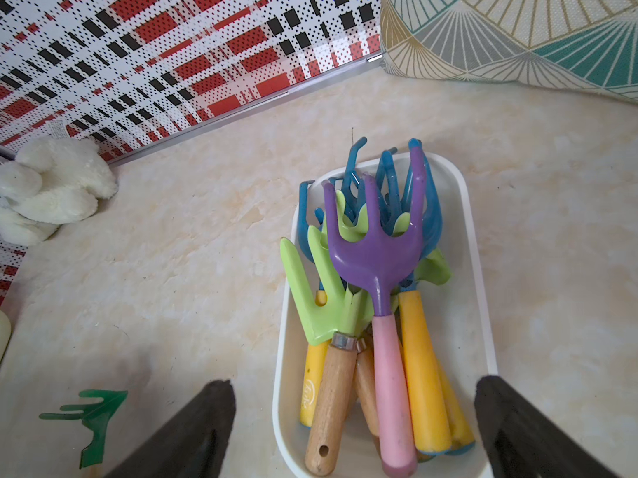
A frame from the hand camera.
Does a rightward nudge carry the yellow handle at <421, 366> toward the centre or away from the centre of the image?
away from the centre

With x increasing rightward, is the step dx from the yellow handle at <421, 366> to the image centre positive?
no

